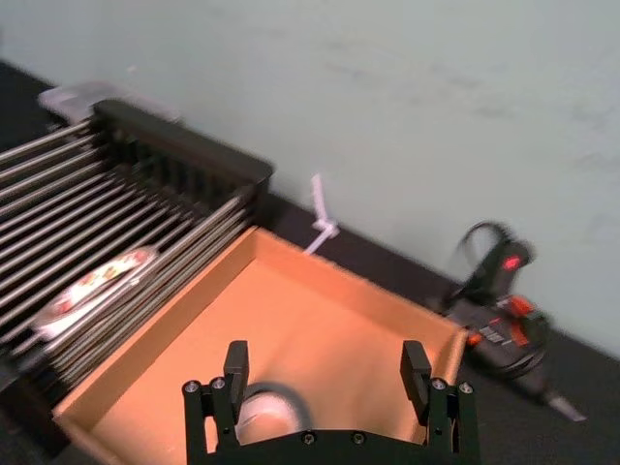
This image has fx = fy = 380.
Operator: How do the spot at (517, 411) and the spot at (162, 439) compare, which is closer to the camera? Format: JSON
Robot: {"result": "spot at (162, 439)"}
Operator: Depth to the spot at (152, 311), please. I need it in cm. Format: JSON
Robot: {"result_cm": 27.2}
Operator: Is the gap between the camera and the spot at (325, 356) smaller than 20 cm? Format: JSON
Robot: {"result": false}
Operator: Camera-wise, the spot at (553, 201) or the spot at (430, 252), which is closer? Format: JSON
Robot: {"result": "spot at (553, 201)"}
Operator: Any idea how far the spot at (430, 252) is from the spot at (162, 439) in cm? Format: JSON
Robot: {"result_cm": 28.9}
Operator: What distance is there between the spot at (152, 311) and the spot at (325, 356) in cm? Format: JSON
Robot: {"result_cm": 13.6}
